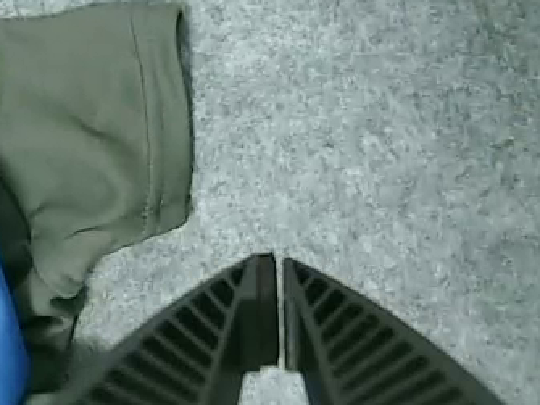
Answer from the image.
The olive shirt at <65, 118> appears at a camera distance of 271 mm.
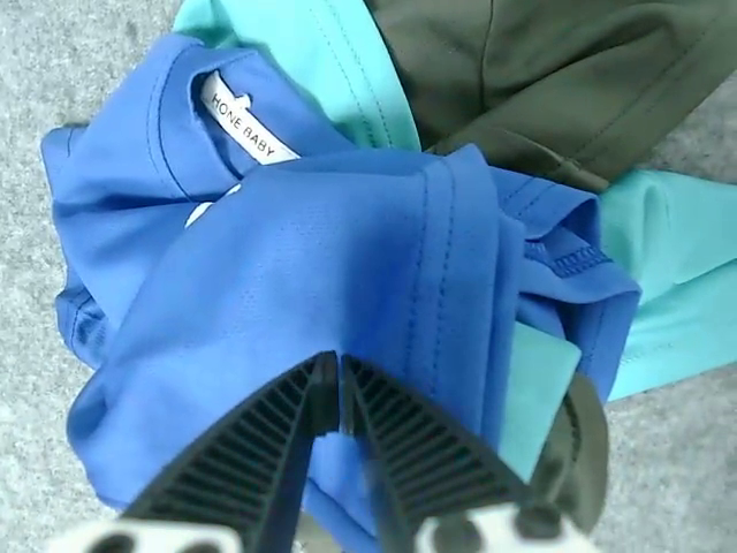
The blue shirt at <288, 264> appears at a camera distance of 151 mm.
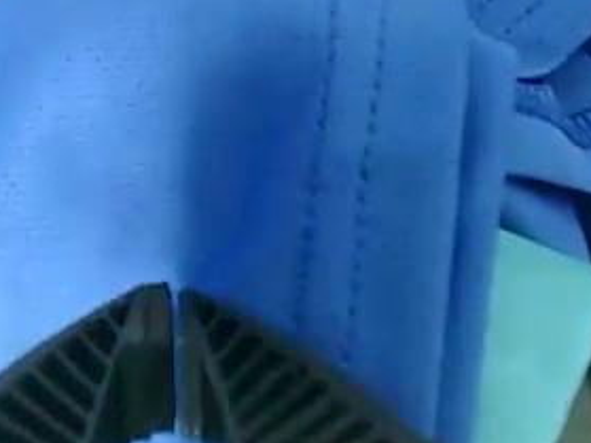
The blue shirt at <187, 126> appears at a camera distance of 145 mm.
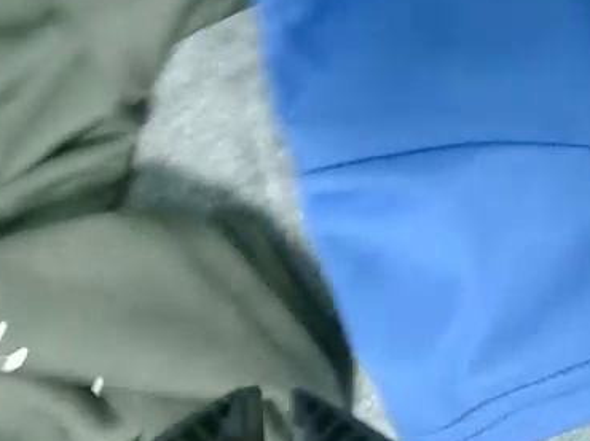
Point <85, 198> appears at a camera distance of 181 mm.
